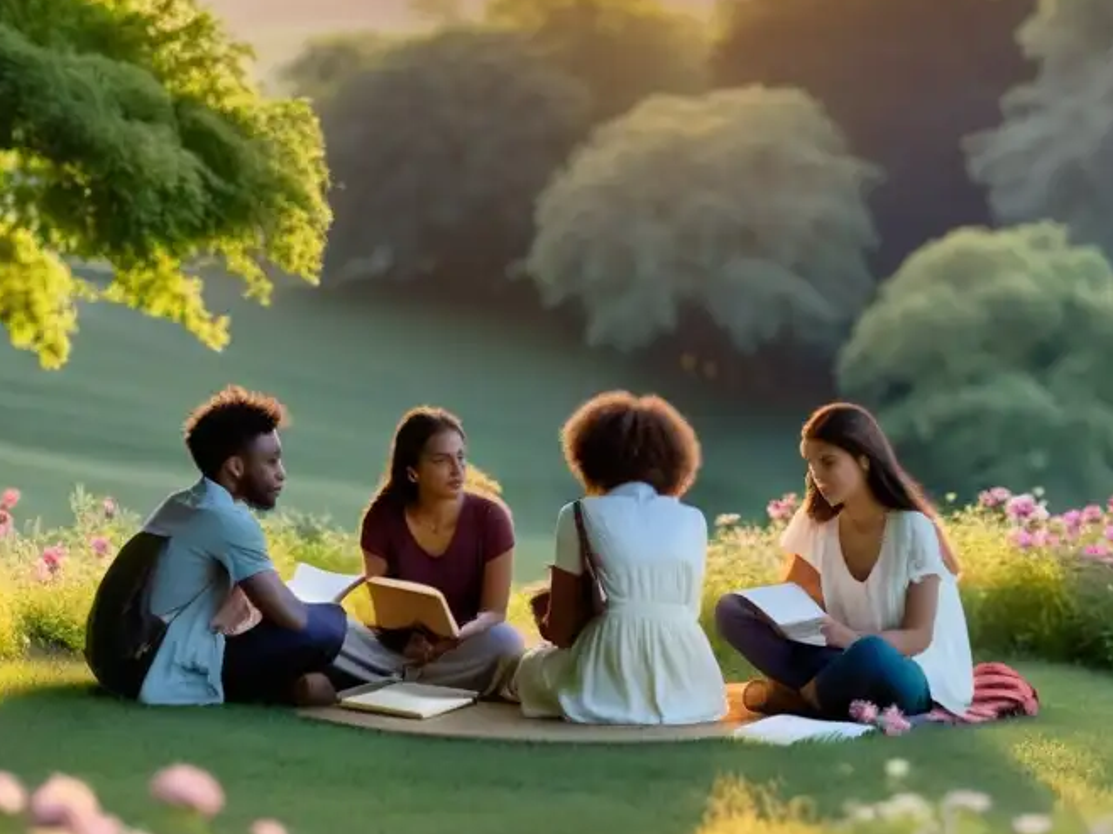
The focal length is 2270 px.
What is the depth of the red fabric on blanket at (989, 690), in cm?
784.0
